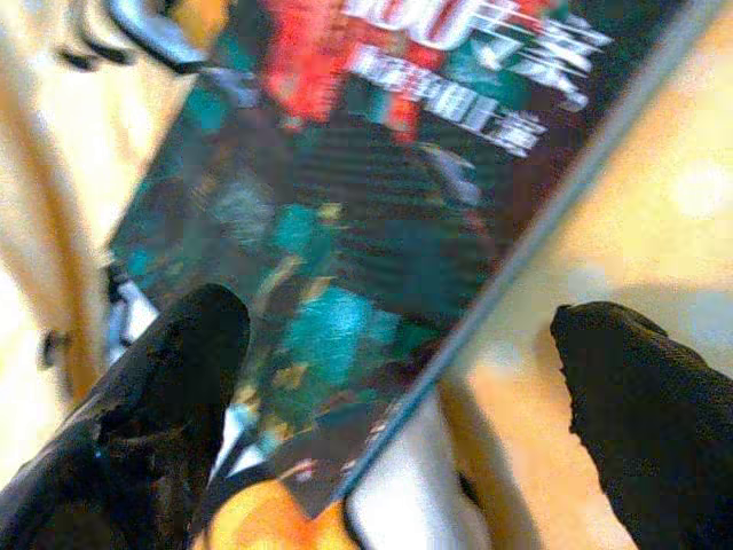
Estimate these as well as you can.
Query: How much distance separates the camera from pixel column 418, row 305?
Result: 11.4 centimetres
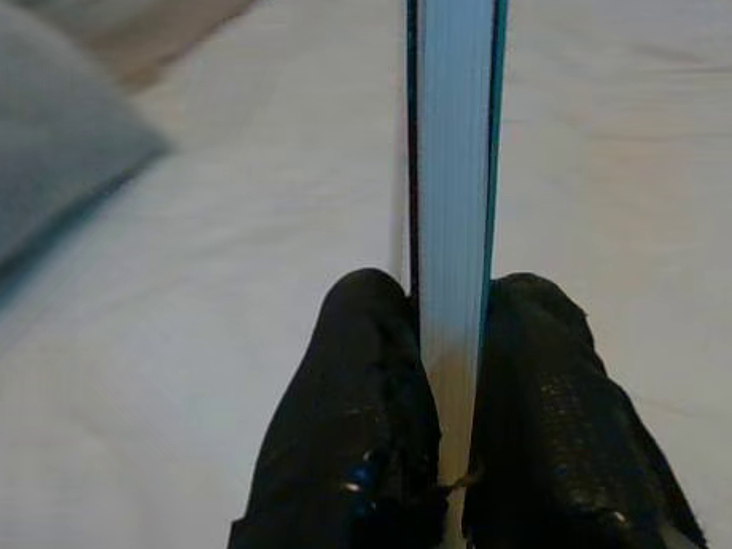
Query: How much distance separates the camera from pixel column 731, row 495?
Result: 29.7 centimetres
